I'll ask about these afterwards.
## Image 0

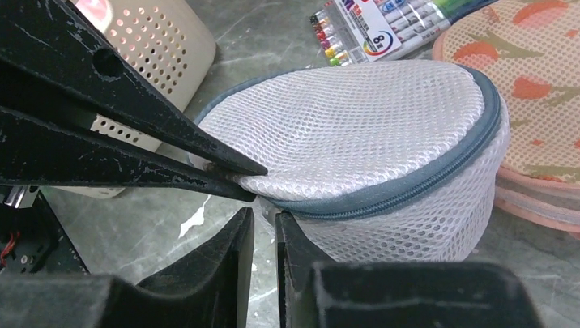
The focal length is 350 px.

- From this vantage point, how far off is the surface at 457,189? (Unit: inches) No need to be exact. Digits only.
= 6
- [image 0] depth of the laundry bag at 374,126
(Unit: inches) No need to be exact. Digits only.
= 7
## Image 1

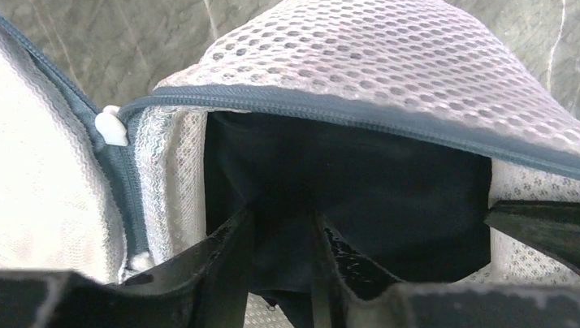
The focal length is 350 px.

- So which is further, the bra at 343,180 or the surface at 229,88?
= bra at 343,180
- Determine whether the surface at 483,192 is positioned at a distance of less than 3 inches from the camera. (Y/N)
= N
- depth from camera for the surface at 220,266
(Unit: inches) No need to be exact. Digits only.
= 3
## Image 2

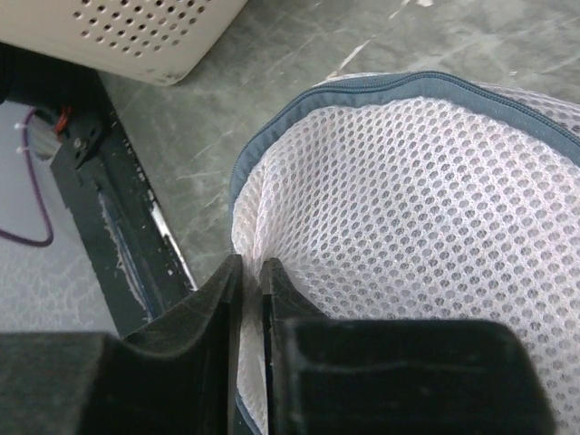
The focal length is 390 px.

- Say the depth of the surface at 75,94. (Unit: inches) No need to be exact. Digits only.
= 16
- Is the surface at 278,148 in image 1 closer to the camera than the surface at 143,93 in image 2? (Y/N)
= Y
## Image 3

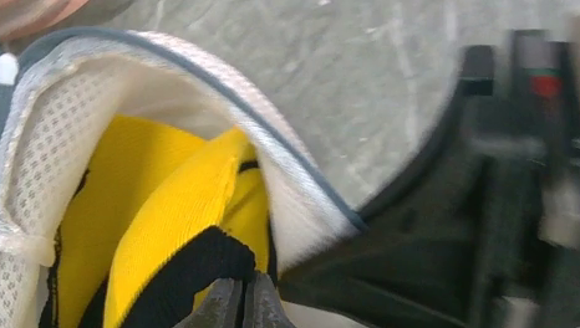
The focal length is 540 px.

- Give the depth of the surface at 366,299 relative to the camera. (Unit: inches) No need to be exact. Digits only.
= 8
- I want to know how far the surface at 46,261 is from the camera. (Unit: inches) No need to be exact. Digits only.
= 7
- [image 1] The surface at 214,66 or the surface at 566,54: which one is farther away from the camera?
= surface at 566,54
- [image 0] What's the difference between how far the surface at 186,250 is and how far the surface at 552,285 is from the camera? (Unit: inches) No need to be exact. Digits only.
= 5
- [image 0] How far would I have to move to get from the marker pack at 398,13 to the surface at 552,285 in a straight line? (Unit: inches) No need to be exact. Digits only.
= 9
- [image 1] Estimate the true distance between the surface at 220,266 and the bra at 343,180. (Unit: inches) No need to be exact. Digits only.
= 3
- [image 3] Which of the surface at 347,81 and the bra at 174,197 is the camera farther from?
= surface at 347,81
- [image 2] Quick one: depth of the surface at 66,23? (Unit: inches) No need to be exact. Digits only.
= 9
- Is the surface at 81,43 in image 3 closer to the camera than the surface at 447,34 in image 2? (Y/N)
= Y
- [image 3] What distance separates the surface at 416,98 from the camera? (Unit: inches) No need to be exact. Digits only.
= 14
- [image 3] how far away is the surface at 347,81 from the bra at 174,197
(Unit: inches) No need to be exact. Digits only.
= 7
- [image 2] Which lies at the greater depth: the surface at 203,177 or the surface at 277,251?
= surface at 203,177
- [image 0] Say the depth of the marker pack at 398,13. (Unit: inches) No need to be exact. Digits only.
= 13
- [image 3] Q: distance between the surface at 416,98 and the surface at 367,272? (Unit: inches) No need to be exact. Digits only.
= 8
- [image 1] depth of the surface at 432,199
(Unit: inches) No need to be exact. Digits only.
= 6
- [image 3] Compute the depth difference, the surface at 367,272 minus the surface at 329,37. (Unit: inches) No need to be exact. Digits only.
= -6
